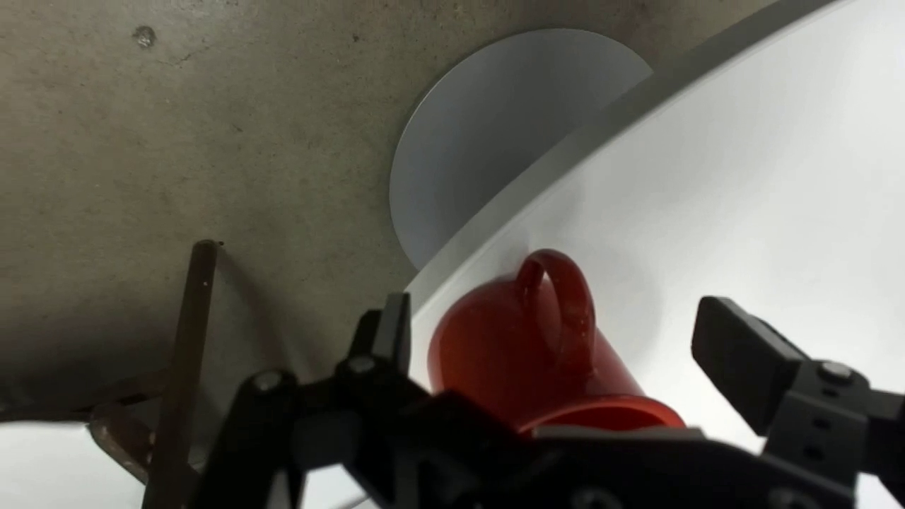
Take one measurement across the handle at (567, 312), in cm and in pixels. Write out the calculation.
Real size ≈ 4.6 cm
Opposite edges: (534, 252), (591, 357)
Size in the image = sqrt((591 - 534)^2 + (357 - 252)^2) = 119 px
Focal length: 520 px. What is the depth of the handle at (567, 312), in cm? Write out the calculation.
Distance from the camera = focal length * real size / size in the image = 520 * 4.6 / 119 = 20.1 cm
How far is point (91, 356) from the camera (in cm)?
108.6
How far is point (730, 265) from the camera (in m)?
0.26
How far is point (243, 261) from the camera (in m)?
1.03
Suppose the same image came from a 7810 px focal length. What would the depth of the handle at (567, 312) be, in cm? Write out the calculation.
Distance from the camera = focal length * real size / size in the image = 7810 * 4.6 / 119 = 301.9 cm
